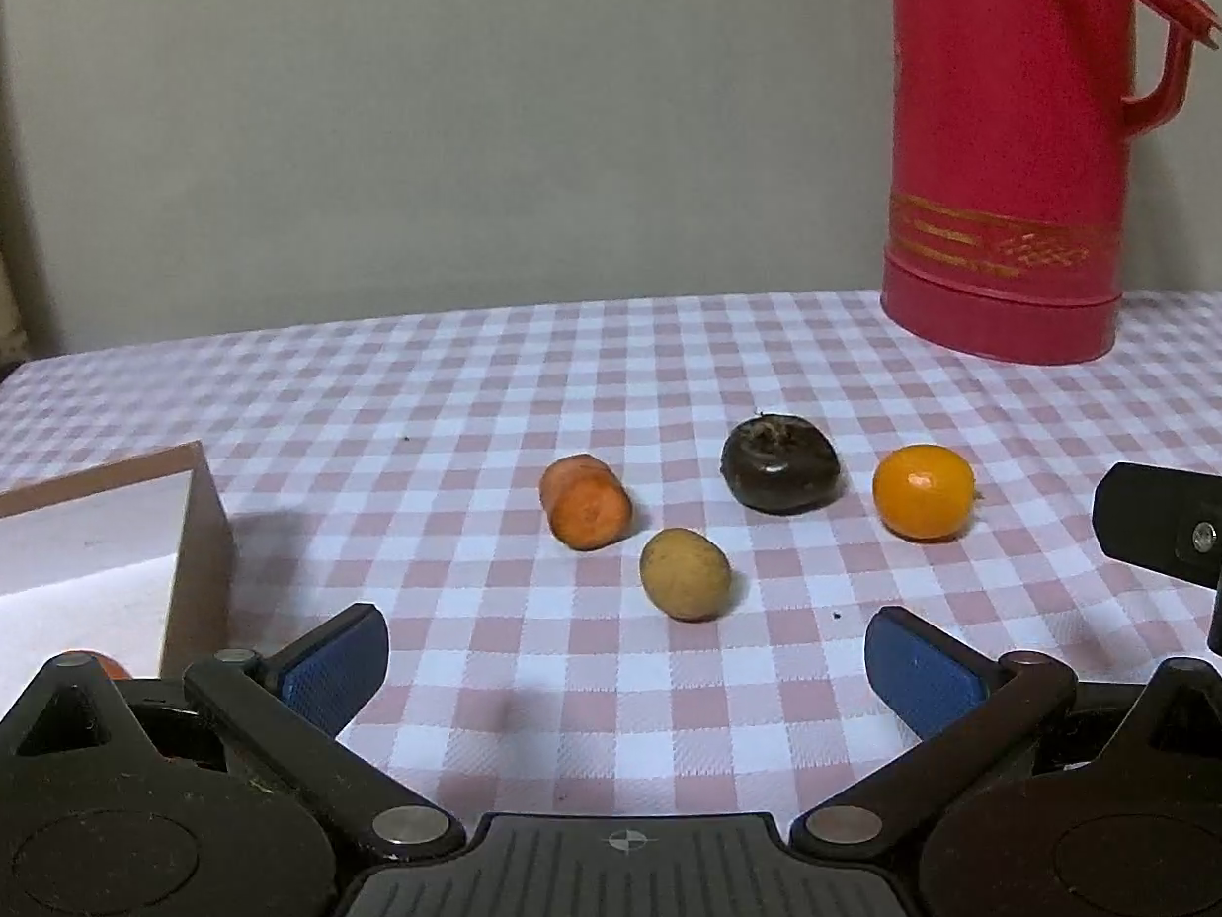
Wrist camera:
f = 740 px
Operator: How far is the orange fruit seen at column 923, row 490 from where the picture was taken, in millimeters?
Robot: 230
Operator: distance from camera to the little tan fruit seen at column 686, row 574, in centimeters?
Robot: 20.7
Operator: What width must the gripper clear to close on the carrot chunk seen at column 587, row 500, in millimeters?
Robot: 28
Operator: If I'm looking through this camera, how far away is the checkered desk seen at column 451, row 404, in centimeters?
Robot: 35.6
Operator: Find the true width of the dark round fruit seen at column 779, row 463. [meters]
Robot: 0.044
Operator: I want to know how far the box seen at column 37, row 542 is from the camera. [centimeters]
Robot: 22.1
